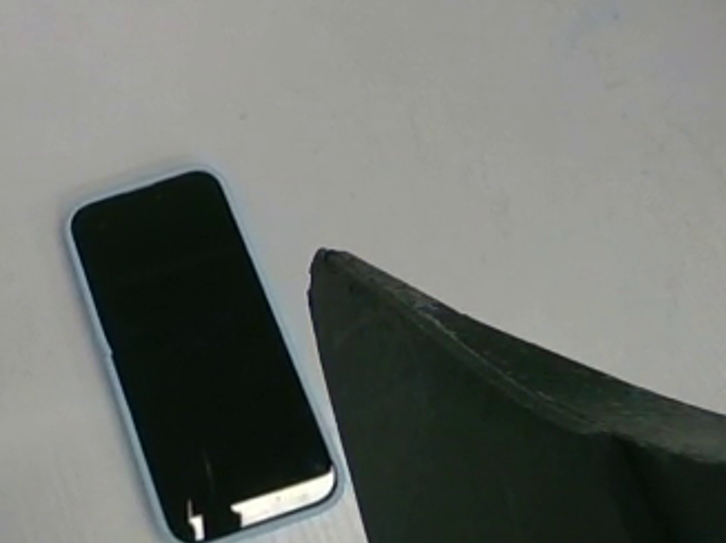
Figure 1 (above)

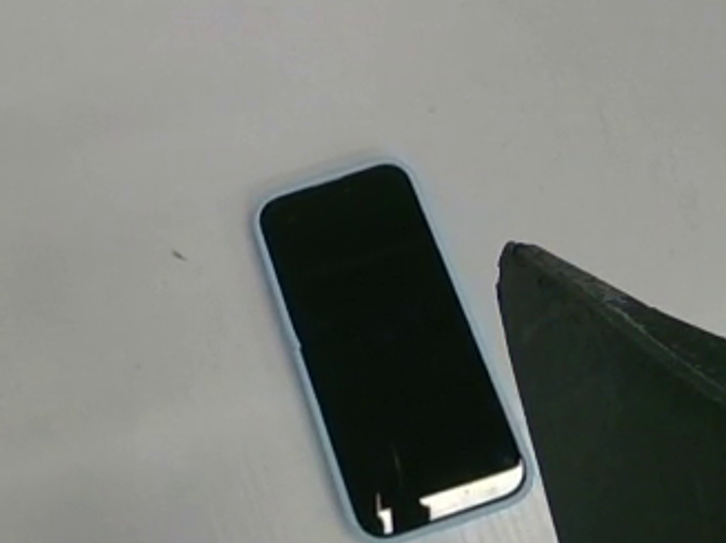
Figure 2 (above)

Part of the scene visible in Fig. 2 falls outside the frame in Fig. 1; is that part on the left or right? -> left
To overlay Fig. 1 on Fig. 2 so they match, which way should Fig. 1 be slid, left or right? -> right
